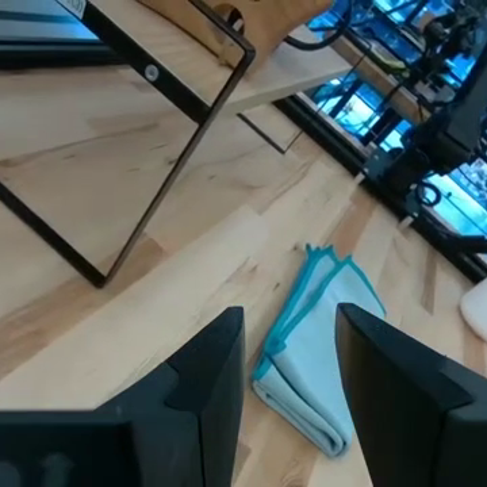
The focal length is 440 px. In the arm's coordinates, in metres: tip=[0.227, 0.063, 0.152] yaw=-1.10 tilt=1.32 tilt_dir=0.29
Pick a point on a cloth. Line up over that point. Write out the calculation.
Cloth: at (295, 378)
Going straight down, the gripper lands: below the image
Offset right in the image: about 0.120 m
Offset up in the image: about 0.115 m
Image right, in the arm's axes = (cos(yaw), sin(yaw)) = (cos(-1.10), sin(-1.10)) = (0.454, -0.891)
Image up, in the arm's axes = (-sin(yaw), cos(yaw)) = (0.891, 0.454)
Move = offset right * image right + offset up * image up = 0.120 * (0.454, -0.891) + 0.115 * (0.891, 0.454) = (0.157, -0.055) m
Target = tip + move = (0.227, 0.063) + (0.157, -0.055) = (0.384, 0.008) m
Length of the move = sqrt(0.157^2 + (-0.055)^2) = 0.166 m
Lined up before moving (within 0.02 m)? 0.166 >= 0.02, so no
